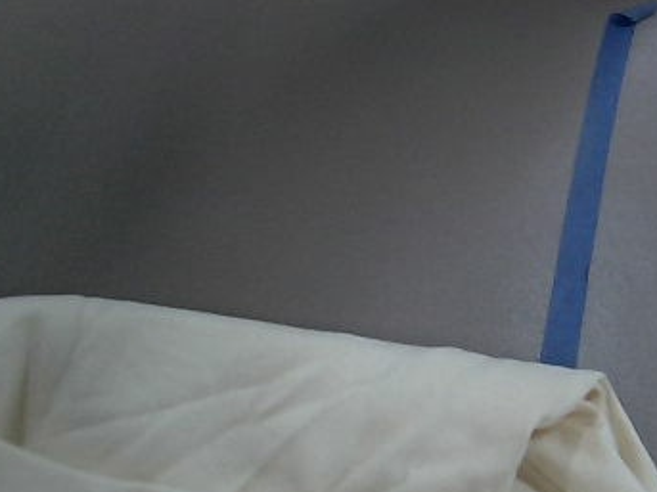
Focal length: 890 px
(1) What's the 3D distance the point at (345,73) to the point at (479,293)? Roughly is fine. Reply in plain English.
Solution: Roughly 8 centimeters in a straight line.
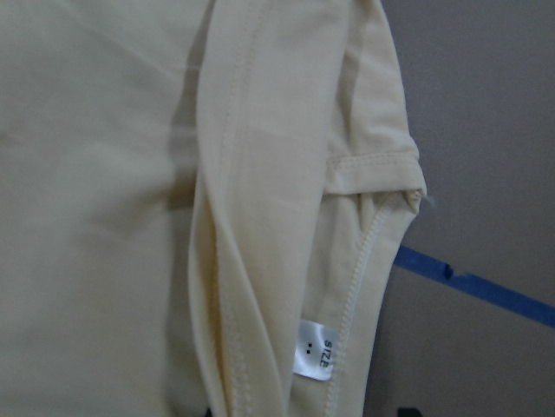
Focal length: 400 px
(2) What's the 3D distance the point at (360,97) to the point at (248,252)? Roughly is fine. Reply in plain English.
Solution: Roughly 9 centimeters in a straight line.
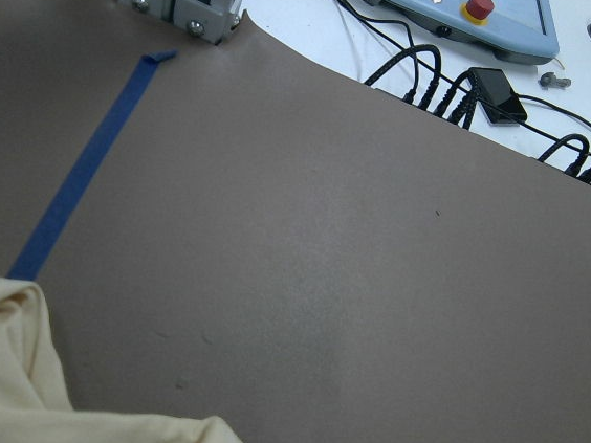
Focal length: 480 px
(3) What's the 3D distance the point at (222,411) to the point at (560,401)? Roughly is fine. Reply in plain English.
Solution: Roughly 18 centimeters in a straight line.
